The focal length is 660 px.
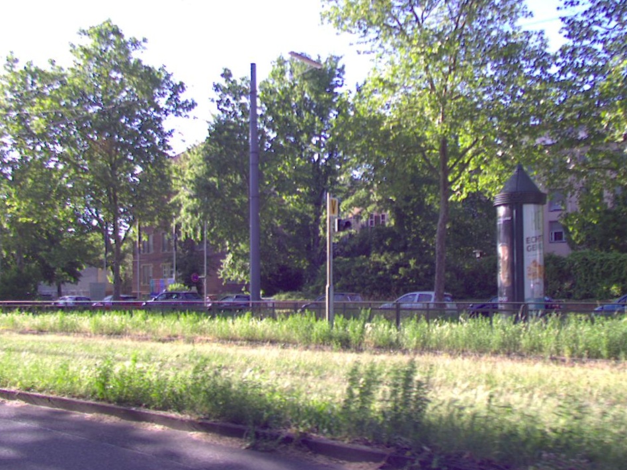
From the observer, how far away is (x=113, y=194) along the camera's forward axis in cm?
3904

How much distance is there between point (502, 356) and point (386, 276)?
31.8 m

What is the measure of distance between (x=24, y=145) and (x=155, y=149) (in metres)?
7.95

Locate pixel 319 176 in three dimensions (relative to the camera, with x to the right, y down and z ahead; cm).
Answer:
(56, -476, 5591)

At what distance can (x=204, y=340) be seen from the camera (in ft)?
53.0

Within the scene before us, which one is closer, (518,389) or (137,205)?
(518,389)

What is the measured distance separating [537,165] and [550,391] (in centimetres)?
2484

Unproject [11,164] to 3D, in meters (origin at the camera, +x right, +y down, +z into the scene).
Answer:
(-18.44, -4.16, 40.85)

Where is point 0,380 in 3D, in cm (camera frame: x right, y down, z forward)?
(-441, 200, 925)

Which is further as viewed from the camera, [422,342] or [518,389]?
[422,342]

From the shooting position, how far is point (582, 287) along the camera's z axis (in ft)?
122

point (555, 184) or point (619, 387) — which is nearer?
point (619, 387)

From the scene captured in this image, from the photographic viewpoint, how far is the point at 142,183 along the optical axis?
37.0 metres

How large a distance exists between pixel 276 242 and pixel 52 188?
68.6 feet

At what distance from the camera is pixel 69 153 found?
47.3 m

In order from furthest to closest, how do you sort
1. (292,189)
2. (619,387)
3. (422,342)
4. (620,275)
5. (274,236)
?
(274,236) → (620,275) → (292,189) → (422,342) → (619,387)

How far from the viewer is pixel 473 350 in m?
12.2

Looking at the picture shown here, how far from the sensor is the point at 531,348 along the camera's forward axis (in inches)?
458

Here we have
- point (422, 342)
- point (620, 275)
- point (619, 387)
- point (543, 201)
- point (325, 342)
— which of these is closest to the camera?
point (619, 387)

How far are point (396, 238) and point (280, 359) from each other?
118 feet

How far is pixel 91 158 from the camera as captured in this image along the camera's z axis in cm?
3927

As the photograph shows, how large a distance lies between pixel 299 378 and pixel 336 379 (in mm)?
554

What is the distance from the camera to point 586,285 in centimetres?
3705
